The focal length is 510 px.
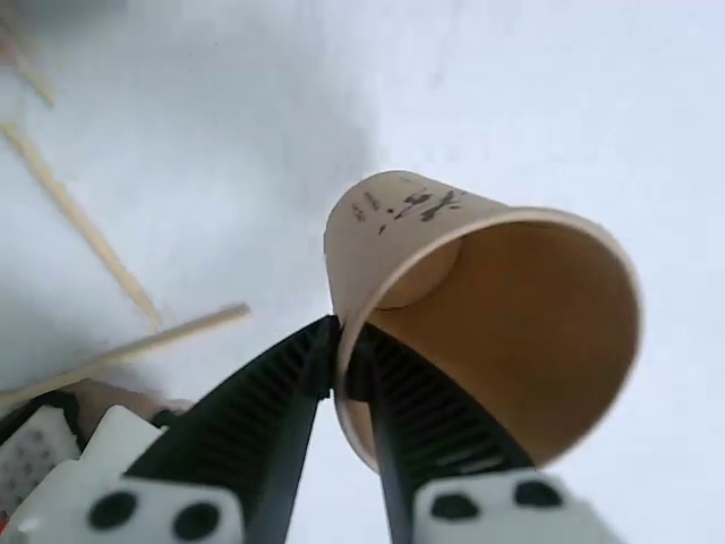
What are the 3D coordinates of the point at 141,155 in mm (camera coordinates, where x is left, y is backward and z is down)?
(99, -219, -50)

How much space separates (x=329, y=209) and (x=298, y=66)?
0.062 m

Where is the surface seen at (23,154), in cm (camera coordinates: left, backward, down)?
(14.5, -21.2, -4.9)

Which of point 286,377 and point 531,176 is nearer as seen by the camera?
point 286,377

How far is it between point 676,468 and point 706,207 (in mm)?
157

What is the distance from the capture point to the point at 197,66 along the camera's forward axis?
0.214 metres

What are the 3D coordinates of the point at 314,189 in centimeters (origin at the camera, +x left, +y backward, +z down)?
(2.7, -23.3, -3.8)

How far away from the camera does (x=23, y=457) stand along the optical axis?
0.222 meters

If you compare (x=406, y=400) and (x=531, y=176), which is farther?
(x=531, y=176)

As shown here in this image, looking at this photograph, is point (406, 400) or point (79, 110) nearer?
point (406, 400)

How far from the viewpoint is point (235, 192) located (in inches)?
8.97

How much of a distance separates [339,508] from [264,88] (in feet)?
0.702

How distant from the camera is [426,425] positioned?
3.82 inches

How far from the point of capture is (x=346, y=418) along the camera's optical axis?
0.126 m

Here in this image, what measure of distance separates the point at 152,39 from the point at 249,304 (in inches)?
4.68

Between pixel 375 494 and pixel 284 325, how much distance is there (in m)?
0.108

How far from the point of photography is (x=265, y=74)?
21.9cm

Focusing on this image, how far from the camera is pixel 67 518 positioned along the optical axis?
71 mm

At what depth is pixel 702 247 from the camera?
27.3 centimetres

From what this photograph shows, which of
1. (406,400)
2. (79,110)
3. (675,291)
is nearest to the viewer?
(406,400)

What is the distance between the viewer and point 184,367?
0.243 meters

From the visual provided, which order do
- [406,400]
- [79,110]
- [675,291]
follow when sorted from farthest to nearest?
[675,291], [79,110], [406,400]

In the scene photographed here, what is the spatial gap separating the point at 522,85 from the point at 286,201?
12.2 cm
